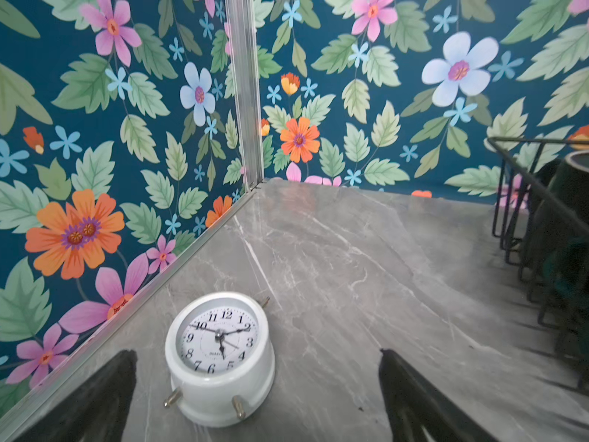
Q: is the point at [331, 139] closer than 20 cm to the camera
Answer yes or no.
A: No
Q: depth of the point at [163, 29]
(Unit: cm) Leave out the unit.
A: 32
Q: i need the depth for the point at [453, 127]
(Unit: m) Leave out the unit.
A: 0.45
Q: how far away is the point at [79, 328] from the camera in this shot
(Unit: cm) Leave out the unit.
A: 26
